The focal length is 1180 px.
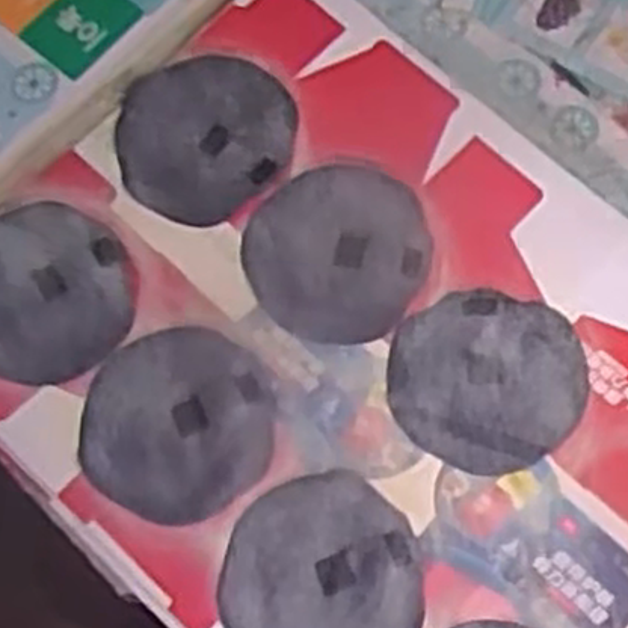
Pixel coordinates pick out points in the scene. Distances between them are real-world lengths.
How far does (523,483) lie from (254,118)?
0.378m

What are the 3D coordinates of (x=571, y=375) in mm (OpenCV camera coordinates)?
(198, 47, 896)

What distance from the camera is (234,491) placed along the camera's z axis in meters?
0.880

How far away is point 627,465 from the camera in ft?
2.853

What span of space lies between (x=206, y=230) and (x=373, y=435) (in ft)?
0.735

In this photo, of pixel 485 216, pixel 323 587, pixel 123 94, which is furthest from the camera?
pixel 123 94

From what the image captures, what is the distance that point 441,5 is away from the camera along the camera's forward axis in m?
1.040

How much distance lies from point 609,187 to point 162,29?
1.347 ft

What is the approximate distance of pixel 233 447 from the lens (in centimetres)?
89.5

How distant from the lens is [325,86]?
1.007 meters

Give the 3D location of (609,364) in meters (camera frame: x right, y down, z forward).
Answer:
(0.228, 0.039, 0.895)

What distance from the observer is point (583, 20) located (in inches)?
39.98

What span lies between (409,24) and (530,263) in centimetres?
25.5

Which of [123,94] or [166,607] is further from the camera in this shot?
[123,94]

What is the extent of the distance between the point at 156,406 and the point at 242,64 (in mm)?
314

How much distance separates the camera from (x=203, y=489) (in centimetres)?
88.1

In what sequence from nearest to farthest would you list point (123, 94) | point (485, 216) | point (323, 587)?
point (323, 587) < point (485, 216) < point (123, 94)

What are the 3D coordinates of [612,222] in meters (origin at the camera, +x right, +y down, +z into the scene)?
(0.242, -0.074, 0.944)

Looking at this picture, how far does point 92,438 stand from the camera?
91.9 centimetres

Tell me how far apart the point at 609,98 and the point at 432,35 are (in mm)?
166

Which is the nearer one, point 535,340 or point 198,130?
point 535,340

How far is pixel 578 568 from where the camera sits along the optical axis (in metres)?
0.839
